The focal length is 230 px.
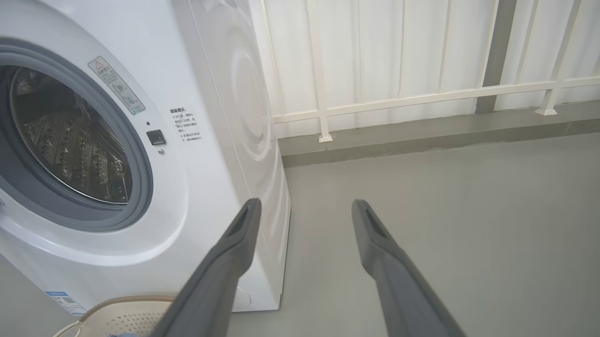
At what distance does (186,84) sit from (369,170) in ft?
2.982

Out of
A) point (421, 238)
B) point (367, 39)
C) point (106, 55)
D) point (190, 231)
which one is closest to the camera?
point (106, 55)

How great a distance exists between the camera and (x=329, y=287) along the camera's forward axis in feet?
1.980

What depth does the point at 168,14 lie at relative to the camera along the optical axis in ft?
0.805

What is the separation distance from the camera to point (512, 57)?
41.68 inches

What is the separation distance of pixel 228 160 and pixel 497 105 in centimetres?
154.8

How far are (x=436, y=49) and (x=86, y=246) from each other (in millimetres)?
1451

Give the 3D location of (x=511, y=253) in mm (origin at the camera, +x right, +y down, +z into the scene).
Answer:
(569, 178, 592)

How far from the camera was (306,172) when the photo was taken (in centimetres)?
115.2

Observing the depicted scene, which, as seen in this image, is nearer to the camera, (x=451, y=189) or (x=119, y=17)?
(x=119, y=17)

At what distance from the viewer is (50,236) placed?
46.2 centimetres

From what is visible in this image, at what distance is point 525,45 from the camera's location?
96.6 cm

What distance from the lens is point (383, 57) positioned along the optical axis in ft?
3.584

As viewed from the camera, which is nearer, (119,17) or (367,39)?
(119,17)

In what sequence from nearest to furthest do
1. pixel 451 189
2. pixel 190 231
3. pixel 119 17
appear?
pixel 119 17
pixel 190 231
pixel 451 189

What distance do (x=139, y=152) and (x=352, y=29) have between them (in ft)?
3.555

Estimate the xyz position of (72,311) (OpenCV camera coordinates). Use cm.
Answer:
(-61.4, 33.8, 59.6)

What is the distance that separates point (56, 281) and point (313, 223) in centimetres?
70.5

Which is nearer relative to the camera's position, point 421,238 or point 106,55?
point 106,55

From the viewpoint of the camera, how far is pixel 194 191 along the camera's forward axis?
0.367m

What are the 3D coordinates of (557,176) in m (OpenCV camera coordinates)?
(0.965, -0.040, 0.810)

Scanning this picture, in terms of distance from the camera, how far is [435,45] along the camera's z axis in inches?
40.88

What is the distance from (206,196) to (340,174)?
0.787 meters
